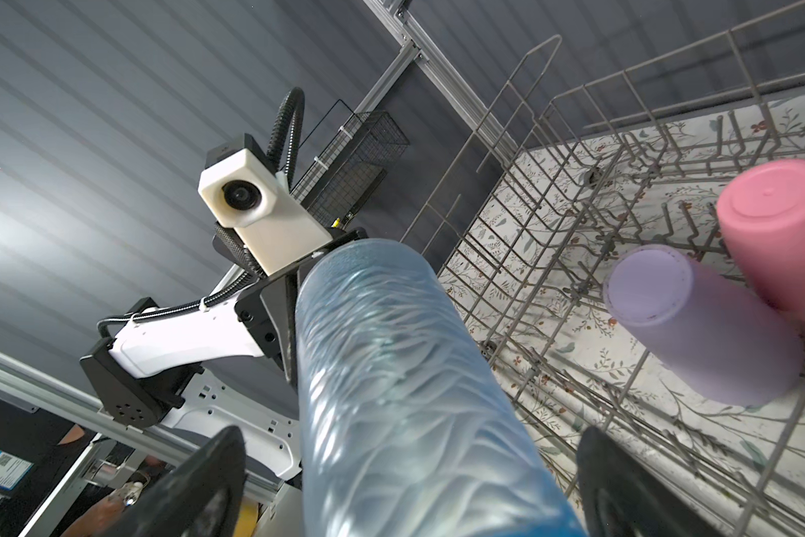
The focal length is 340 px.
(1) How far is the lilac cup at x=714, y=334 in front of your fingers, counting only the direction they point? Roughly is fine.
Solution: 0.11 meters
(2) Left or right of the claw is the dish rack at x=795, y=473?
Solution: right
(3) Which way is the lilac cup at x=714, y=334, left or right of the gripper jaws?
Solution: right
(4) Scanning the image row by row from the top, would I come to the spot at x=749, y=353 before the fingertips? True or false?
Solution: true
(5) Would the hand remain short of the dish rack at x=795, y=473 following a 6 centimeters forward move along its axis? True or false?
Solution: true
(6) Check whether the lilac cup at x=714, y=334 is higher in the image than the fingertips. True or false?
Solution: true
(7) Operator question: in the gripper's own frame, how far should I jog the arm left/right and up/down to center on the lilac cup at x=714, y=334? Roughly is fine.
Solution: 0.20 meters to the right, then 0.06 meters down
